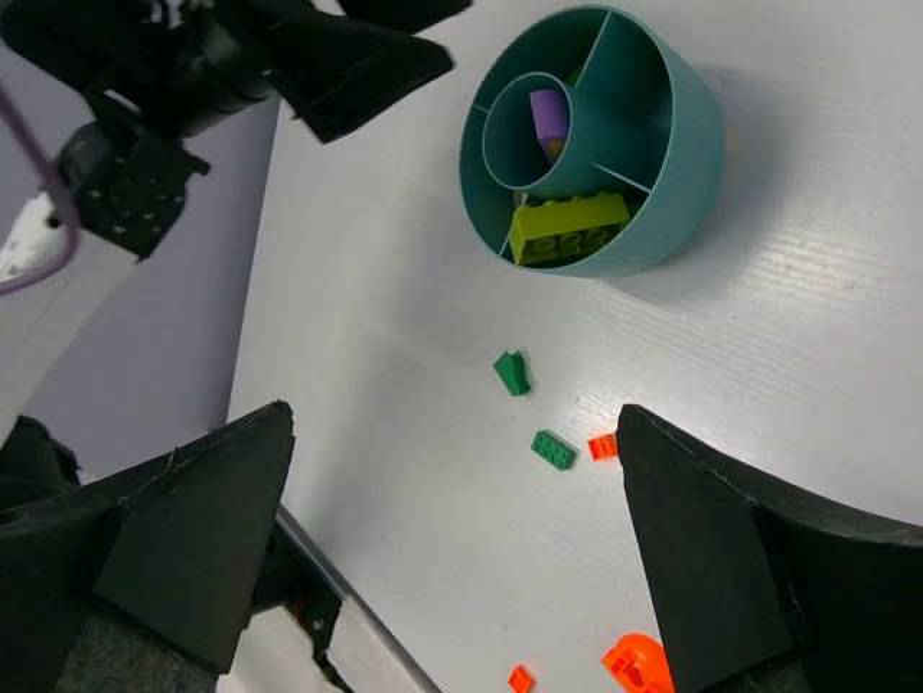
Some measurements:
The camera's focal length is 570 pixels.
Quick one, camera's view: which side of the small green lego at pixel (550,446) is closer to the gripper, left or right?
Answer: left
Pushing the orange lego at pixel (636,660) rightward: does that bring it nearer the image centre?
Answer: no
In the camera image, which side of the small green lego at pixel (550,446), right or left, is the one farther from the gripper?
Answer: right
